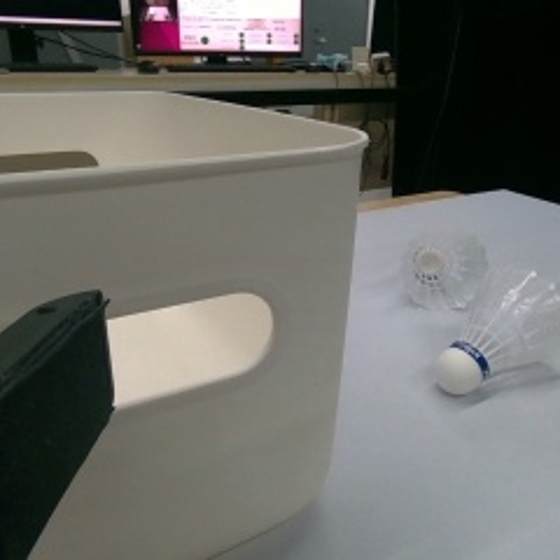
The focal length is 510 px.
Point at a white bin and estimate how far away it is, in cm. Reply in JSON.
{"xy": [206, 218], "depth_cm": 12.8}
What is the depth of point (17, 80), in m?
1.228
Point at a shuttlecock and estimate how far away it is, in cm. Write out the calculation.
Location: (521, 320)
Endpoints: (466, 318), (541, 361)
Span in pixels = sqrt((541 - 466)^2 + (361 - 318)^2) = 86 px
Physical span ≈ 5.1 cm
Depth = focal length * physical span / span in pixels = 510 * 5.1 / 86 = 30.2 cm
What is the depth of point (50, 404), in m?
0.072
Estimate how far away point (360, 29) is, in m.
2.752
